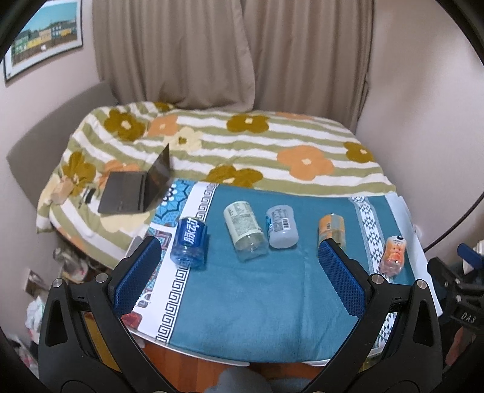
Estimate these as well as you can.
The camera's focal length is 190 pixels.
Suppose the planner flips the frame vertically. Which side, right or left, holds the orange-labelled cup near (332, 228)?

right

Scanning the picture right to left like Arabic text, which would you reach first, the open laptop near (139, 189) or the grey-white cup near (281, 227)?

the grey-white cup

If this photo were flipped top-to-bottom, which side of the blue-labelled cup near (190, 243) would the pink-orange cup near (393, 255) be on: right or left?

right

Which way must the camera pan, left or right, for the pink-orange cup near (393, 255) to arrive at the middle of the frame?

right

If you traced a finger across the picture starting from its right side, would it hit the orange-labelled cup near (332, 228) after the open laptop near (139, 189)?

no

